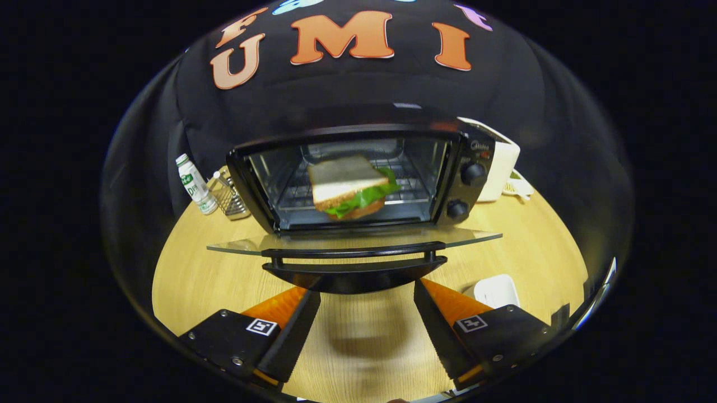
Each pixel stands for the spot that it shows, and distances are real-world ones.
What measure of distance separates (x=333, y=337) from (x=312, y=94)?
0.712 meters

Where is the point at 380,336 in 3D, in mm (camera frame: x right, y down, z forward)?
(21, 192, 183)

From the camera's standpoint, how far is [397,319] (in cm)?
20.1

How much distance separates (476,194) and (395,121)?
0.165m

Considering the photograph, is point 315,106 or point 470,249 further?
point 315,106

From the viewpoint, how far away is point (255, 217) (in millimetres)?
243

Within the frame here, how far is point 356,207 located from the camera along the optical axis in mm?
211

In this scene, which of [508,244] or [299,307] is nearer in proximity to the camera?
[299,307]

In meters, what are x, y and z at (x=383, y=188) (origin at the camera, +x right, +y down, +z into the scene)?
(0.023, -0.028, 0.215)

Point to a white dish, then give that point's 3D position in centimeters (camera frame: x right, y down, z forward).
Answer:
(495,291), at (17.6, 12.7, 17.4)

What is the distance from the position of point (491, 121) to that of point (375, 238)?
730mm

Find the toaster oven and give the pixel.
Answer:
(358, 173)

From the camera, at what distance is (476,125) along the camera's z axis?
353 mm

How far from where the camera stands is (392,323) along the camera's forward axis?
19.6cm

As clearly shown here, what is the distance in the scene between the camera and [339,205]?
208mm

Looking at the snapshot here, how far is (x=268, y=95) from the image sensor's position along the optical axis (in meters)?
0.459

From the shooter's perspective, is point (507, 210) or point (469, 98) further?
point (469, 98)

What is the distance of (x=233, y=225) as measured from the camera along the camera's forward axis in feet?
1.065

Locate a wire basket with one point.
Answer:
[229, 195]

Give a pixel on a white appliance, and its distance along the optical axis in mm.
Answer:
(502, 162), 270 mm

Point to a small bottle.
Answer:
(192, 183)

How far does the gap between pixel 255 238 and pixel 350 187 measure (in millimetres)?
224
